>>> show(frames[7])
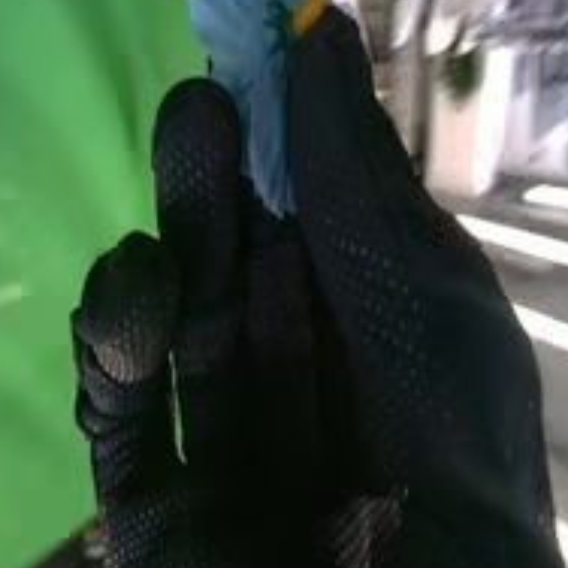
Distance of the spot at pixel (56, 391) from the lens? Around 107 centimetres.
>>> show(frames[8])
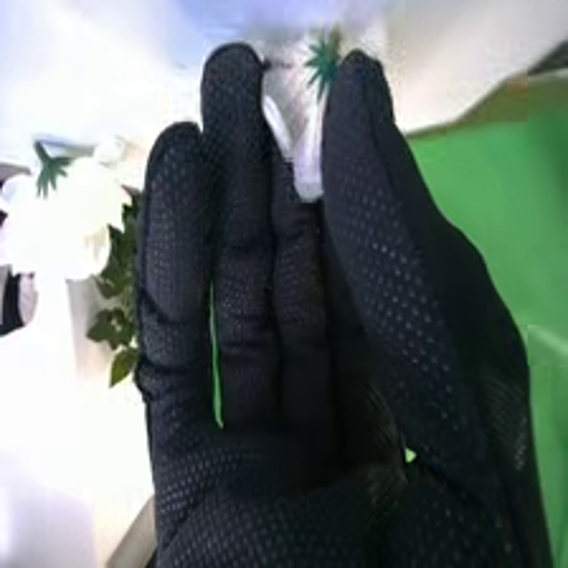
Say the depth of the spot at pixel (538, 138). Around 95 centimetres.
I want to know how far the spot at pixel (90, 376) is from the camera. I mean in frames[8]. Around 267 centimetres.
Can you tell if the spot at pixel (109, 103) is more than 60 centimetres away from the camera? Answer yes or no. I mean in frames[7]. Yes.
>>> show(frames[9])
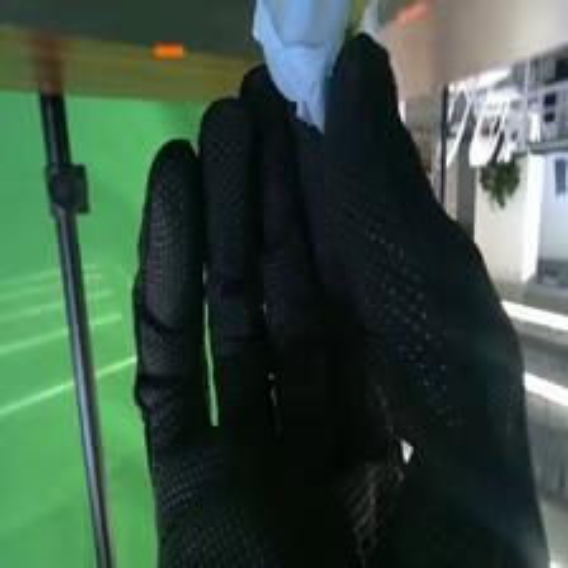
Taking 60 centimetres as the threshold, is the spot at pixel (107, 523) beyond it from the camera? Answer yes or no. No.
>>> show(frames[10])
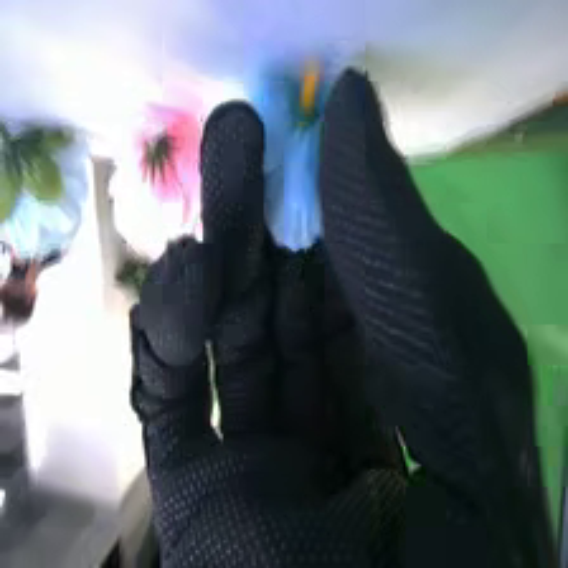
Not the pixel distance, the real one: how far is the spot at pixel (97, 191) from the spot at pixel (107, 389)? Around 111 centimetres.
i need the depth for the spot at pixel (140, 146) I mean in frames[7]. Around 113 centimetres.
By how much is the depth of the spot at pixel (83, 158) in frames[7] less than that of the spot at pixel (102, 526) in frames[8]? 176 centimetres.
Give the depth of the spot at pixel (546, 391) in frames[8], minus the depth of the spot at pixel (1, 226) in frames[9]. 17 centimetres.
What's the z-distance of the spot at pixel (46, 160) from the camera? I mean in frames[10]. Around 14 centimetres.
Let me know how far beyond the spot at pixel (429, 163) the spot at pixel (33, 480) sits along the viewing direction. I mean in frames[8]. Around 161 centimetres.
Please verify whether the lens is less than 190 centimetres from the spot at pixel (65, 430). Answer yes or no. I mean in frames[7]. Yes.
